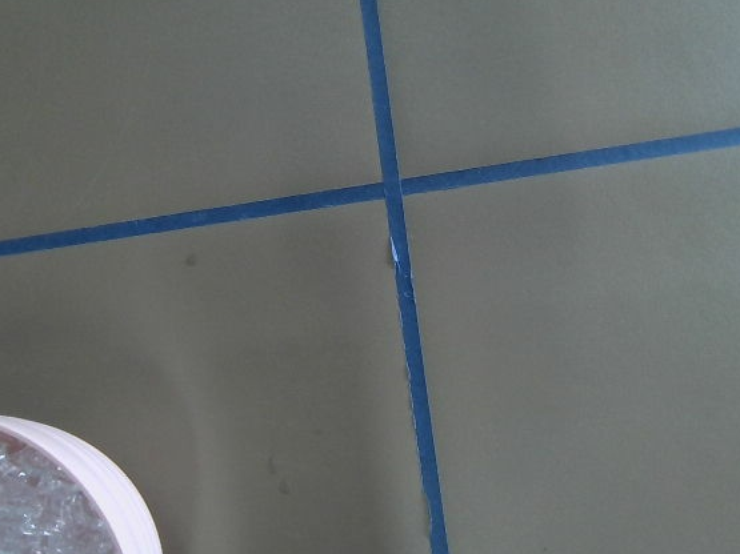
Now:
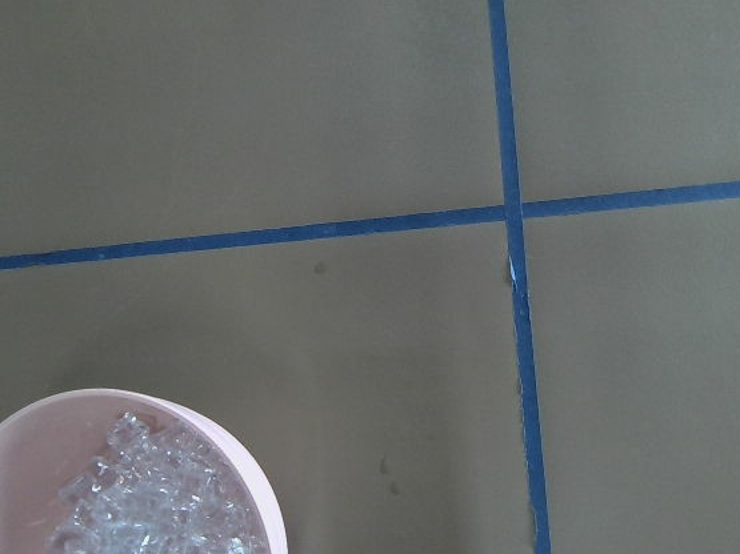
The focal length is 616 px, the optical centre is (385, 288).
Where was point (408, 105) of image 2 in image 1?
[276, 79]
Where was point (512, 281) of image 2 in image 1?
[394, 263]
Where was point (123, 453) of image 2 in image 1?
out of view
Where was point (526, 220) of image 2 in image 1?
[405, 197]
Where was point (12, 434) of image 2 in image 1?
out of view
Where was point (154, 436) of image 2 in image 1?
[13, 454]
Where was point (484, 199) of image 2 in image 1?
[361, 176]
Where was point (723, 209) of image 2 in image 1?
[603, 176]
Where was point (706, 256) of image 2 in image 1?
[588, 225]
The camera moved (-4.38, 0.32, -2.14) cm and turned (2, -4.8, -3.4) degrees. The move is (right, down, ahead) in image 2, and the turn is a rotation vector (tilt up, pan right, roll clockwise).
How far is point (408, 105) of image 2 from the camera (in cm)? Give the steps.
In image 1: (276, 79)
Lens distortion: small
With the camera's turn undone = (276, 79) rotated by (-2, 4.8, 3.4) degrees = (341, 100)
Disparity in x = 341 − 408 = -67 px
Pixels from centre = 341 − 385 = -44 px
Depth = (focal length × move right − pixels from centre × move ahead) / disparity = (616 × (-4.38) − (-44) × (-2.14)) / (-67) = (-2698.08 − 94.16) / (-67) = -2792.24 / (-67) = 41.7 cm
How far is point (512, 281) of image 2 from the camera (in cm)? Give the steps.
In image 1: (394, 263)
Lens distortion: small
With the camera's turn undone = (394, 263) rotated by (-2, 4.8, 3.4) degrees = (447, 287)
Disparity in x = 447 − 512 = -65 px
Pixels from centre = 447 − 385 = 62 px
Depth = (focal length × move right − pixels from centre × move ahead) / disparity = (616 × (-4.38) − 62 × (-2.14)) / (-65) = (-2698.08 − (-132.68)) / (-65) = -2565.4 / (-65) = 39.5 cm
